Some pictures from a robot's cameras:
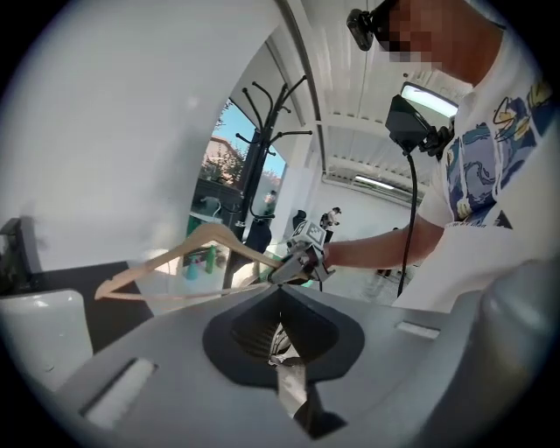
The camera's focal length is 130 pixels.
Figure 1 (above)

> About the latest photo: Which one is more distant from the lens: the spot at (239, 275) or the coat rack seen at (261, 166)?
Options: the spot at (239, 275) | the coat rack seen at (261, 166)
the spot at (239, 275)
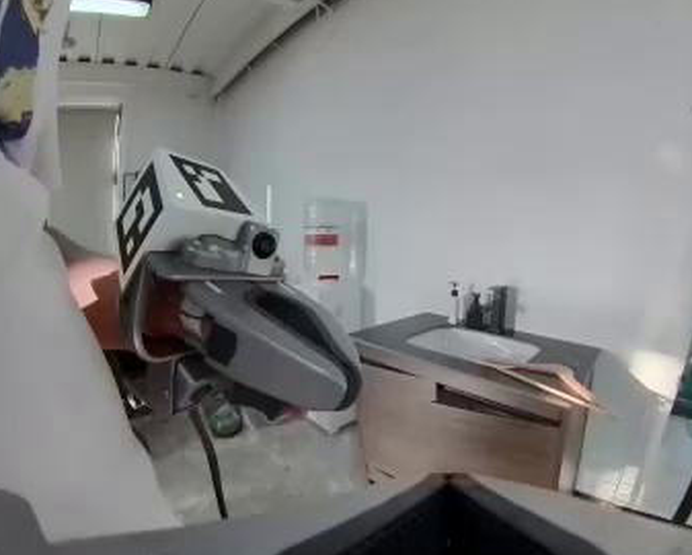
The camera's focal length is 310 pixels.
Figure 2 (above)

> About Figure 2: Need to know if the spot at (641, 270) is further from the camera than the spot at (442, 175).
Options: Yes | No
No
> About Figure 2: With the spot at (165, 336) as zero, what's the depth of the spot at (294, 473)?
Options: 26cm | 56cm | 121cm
121cm
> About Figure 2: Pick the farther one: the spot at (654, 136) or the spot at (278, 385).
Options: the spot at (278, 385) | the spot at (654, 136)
the spot at (654, 136)
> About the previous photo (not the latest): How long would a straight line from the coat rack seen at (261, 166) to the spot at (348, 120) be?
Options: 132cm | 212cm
212cm
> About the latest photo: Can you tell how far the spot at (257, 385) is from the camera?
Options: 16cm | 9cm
16cm
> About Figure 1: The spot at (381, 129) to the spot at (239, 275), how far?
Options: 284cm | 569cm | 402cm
284cm
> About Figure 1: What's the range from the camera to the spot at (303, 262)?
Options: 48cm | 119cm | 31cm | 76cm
31cm
